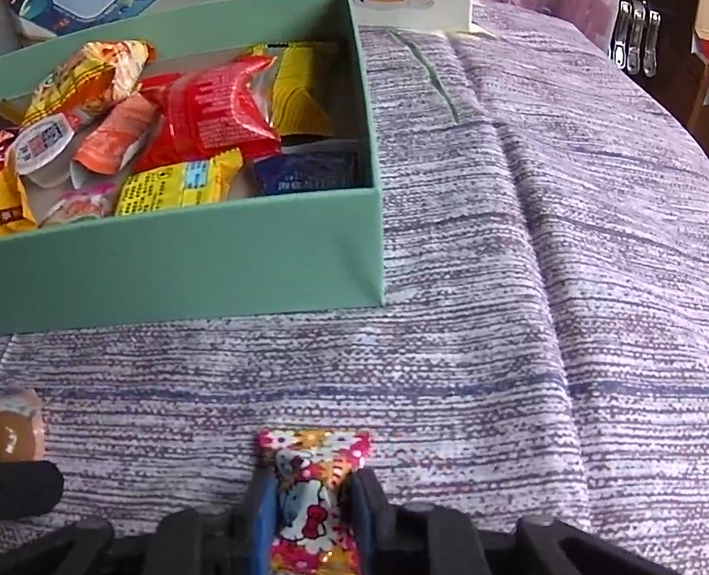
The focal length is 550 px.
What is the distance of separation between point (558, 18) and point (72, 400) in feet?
1.921

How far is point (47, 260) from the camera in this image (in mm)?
187

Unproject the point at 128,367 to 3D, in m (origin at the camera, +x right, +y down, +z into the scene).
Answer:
(-0.090, 0.031, 0.205)

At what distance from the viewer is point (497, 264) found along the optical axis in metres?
0.222

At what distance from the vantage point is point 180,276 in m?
0.200

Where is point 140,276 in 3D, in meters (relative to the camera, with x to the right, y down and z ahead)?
(-0.081, -0.006, 0.198)

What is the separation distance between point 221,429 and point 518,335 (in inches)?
4.45

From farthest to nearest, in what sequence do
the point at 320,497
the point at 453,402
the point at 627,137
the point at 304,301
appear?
1. the point at 627,137
2. the point at 304,301
3. the point at 453,402
4. the point at 320,497

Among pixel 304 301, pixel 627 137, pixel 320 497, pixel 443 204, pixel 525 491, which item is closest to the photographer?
pixel 320 497

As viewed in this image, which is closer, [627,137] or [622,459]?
[622,459]

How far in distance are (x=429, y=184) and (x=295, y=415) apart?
0.453 feet

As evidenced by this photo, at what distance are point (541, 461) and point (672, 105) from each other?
2.481 ft

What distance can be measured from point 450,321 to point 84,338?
0.154 metres

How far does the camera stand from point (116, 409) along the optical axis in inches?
7.56

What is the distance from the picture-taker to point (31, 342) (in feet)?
0.712

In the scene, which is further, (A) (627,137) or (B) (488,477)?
(A) (627,137)

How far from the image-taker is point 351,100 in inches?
12.19

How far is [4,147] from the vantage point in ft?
0.977

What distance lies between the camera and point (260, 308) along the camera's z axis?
0.217 meters

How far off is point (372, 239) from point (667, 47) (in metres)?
0.758

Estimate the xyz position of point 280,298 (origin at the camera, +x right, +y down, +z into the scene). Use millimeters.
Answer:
(-29, 4, 212)

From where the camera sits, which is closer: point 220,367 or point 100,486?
point 100,486

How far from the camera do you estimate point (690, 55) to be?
62.4 centimetres
